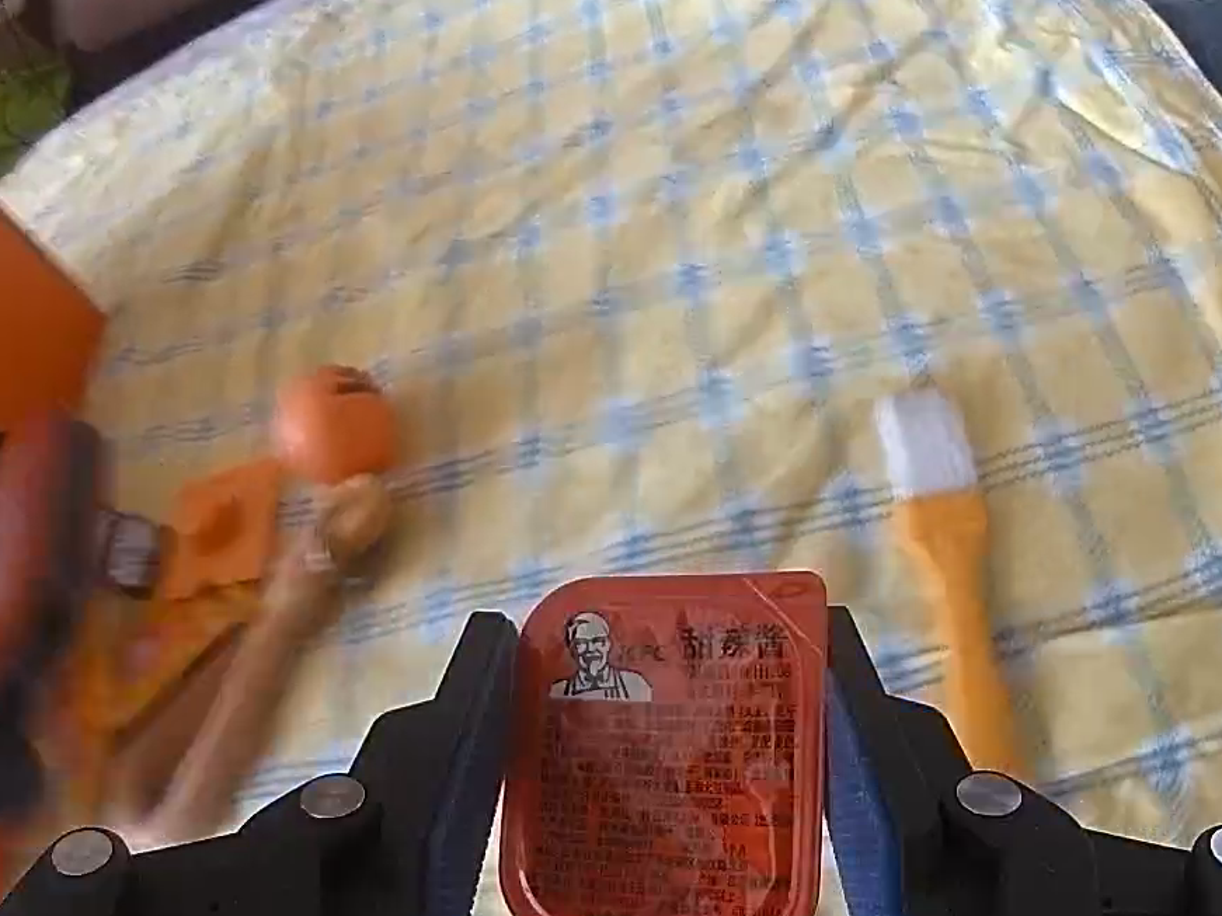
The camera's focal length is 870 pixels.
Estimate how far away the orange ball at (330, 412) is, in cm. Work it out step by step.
Physical span: about 3.7 cm
Edges: (321, 367), (346, 483)
Span in the image = sqrt((346 - 321)^2 + (483 - 367)^2) = 119 px
Depth = focal length * physical span / span in the image = 870 * 3.7 / 119 = 27.1 cm
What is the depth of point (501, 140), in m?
0.346
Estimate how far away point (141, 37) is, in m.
0.960
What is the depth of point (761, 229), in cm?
28.1
